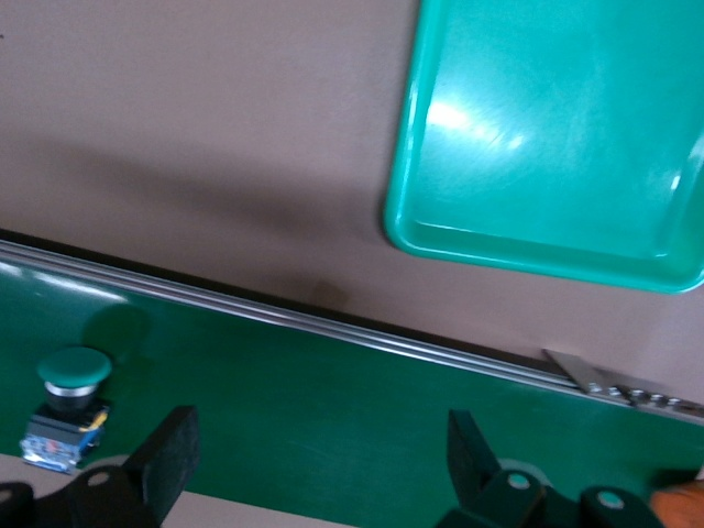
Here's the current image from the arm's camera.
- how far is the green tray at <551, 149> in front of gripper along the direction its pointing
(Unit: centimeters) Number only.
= 16.7
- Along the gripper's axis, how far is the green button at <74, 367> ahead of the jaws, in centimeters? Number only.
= 10.9
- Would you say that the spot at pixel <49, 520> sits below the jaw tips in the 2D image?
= Yes
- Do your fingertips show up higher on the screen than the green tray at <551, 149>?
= No
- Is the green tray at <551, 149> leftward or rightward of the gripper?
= right
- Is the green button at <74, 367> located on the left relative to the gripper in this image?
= Yes
